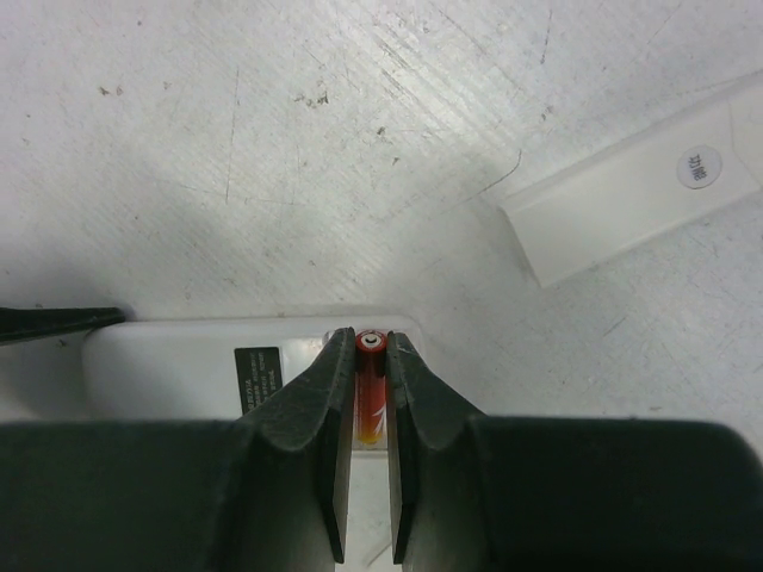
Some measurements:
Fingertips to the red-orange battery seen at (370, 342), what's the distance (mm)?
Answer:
3 mm.
